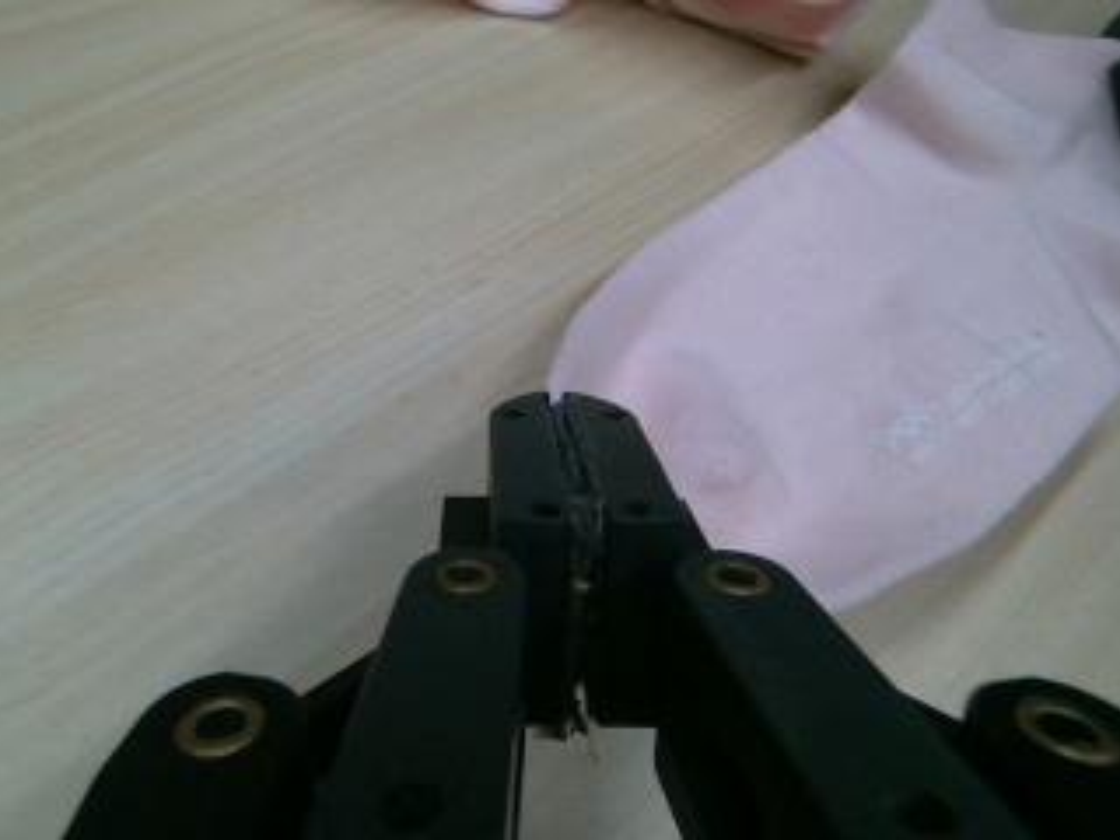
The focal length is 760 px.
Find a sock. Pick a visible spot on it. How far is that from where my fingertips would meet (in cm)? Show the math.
Where the fingertips would meet: pixel (555, 470), depth ~ 11.4 cm
Sock: pixel (873, 337), depth ~ 13.7 cm
Forward = object depth - fingertip depth = 13.7 - 11.4 = 2.3 cm
Right of the fingertips ~ 6.0 cm
Down from the fingertips ~ -2.3 cm
Straight-line distance = sqrt(forward**2 + right**2 + down**2) = sqrt(2.3**2 + 6.0**2 + (-2.3)**2) = 6.8 cm
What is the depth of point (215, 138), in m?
0.154
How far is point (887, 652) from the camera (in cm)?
11.2
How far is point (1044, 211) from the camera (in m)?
0.168
